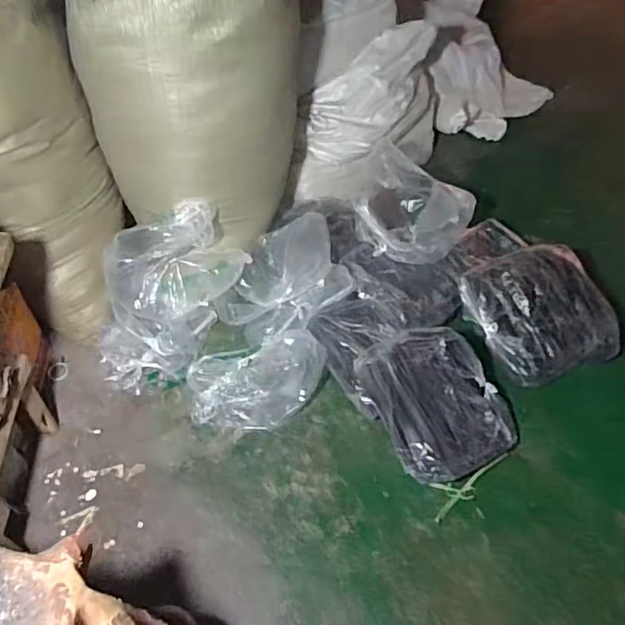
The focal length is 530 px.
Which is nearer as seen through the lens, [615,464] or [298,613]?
[298,613]

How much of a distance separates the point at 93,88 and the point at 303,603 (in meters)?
1.144

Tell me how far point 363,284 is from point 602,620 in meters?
0.819

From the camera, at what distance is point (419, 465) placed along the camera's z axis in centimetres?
110.4

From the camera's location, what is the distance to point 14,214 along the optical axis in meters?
1.096

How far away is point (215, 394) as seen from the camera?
4.145 ft

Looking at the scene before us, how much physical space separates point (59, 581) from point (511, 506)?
3.169ft

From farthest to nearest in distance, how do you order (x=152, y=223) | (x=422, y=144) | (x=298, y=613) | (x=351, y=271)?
(x=422, y=144)
(x=351, y=271)
(x=152, y=223)
(x=298, y=613)

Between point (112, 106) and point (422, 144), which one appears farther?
point (422, 144)

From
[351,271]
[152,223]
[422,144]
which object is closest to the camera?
[152,223]

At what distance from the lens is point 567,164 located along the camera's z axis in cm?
222.5

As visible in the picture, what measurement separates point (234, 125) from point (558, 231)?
1.407 meters

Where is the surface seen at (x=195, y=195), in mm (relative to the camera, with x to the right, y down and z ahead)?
(-285, -273, 1229)

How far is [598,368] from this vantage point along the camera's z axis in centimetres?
129.4

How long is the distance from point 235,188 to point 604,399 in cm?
96.8

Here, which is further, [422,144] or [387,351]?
[422,144]

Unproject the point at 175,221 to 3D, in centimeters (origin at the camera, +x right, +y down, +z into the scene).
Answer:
(-33.6, -21.6, 123.6)

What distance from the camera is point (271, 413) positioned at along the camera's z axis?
125.2 cm

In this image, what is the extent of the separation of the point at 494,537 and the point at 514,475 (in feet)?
0.545

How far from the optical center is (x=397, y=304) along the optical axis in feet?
4.334

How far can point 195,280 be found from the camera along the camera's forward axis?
127.5cm

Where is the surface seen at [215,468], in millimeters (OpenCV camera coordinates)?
(-227, 354, 1153)

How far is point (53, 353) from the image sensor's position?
4.297ft
